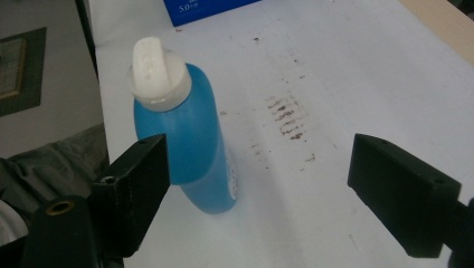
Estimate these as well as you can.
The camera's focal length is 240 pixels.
the white cap at pixel (159, 77) real width	0.033 metres
camera-to-white cap at pixel (159, 77) distance	0.120 metres
